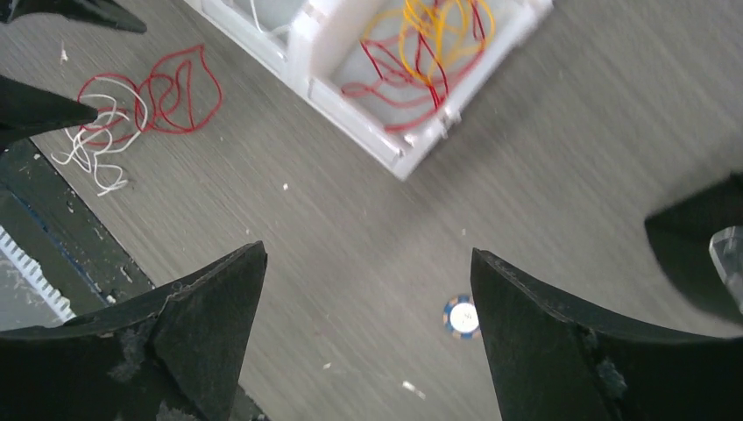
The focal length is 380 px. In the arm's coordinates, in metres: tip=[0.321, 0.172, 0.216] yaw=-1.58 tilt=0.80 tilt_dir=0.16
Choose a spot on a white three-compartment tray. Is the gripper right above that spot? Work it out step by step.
White three-compartment tray: at (310, 53)
Going straight down, the gripper lands at: (409, 208)
Error right in the picture ≈ -0.066 m
Error up in the picture ≈ 0.118 m
Picture right, in the arm's axes = (cos(yaw), sin(yaw)) = (cos(-1.58), sin(-1.58)) = (-0.009, -1.000)
Picture up, in the arm's axes = (-sin(yaw), cos(yaw)) = (1.000, -0.009)
Move = error right · picture right + error up · picture up = -0.066 · (-0.009, -1.000) + 0.118 · (1.000, -0.009) = (0.119, 0.065) m
New position = tip + move = (0.321, 0.172) + (0.119, 0.065) = (0.440, 0.237) m
Length of the move = √(0.119² + 0.065²) = 0.136 m
Lined up (within 0.02 m)? 0.136 ≥ 0.02, so no
